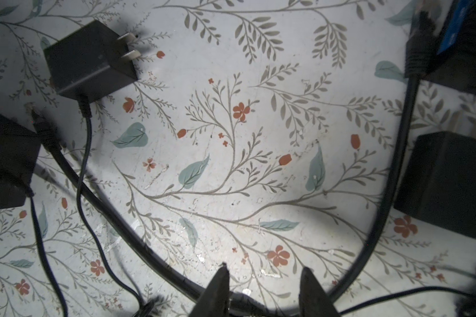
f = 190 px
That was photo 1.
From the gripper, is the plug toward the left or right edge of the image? Left
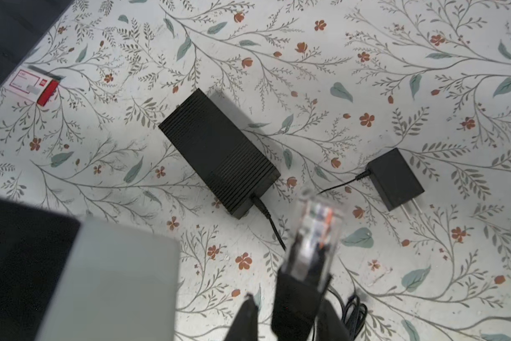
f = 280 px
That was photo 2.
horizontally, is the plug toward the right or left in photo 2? Right
